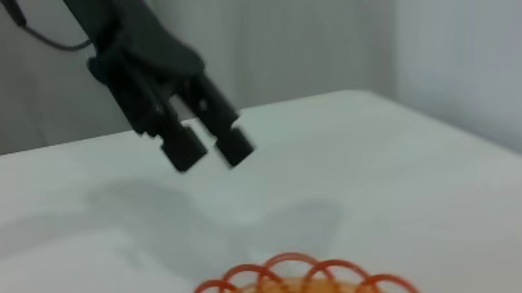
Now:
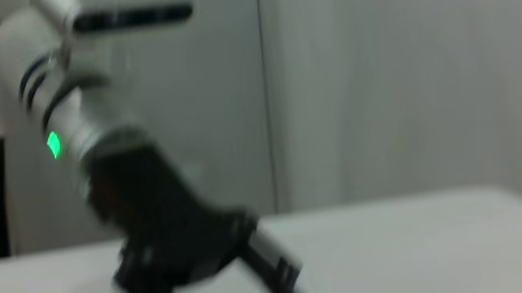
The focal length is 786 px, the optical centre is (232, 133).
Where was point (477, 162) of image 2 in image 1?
[350, 73]
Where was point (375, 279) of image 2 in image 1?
[244, 179]
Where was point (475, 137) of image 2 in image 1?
[349, 50]
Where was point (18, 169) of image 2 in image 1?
out of view
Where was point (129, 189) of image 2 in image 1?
moved
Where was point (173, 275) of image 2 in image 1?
moved
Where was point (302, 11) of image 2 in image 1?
out of view
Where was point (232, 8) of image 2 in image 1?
out of view
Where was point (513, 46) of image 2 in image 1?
out of view
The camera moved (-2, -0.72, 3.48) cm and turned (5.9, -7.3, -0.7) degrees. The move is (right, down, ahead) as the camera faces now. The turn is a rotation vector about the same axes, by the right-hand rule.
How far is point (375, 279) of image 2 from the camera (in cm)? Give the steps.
In image 1: (244, 179)
Lens distortion: small
Without the rotation = (244, 179) rotated by (-5.9, 7.3, 0.7) degrees = (345, 263)
Parallax in x = 345 − 375 = -30 px
Pixels from centre = 345 − 232 = 113 px
Depth = (focal length × move right − pixels from centre × move ahead) / parallax = (786 × (-2) − 113 × 3.48) / (-30) = (-1572 − 393.24) / (-30) = -1965.24 / (-30) = 65.5 cm
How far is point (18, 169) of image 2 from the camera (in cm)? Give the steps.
In image 1: out of view, so can't triangulate
Depth by eye ≈ 195.8 cm
